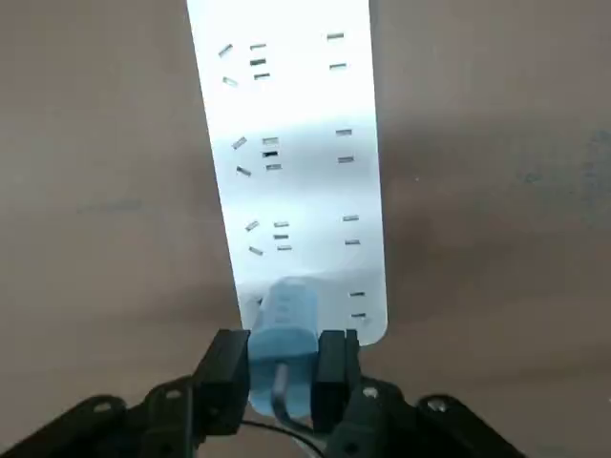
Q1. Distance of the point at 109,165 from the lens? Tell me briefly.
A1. Relative to the camera, the point at 109,165 sits at a depth of 8.1 inches.

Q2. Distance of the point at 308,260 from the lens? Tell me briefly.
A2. Relative to the camera, the point at 308,260 sits at a depth of 7.5 inches.

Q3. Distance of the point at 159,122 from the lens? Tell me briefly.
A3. Relative to the camera, the point at 159,122 sits at a depth of 7.8 inches.

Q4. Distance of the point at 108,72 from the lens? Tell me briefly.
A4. Relative to the camera, the point at 108,72 sits at a depth of 7.6 inches.

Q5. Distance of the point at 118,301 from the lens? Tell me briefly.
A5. Relative to the camera, the point at 118,301 sits at a depth of 9.1 inches.

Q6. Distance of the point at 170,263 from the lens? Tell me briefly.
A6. Relative to the camera, the point at 170,263 sits at a depth of 8.7 inches.

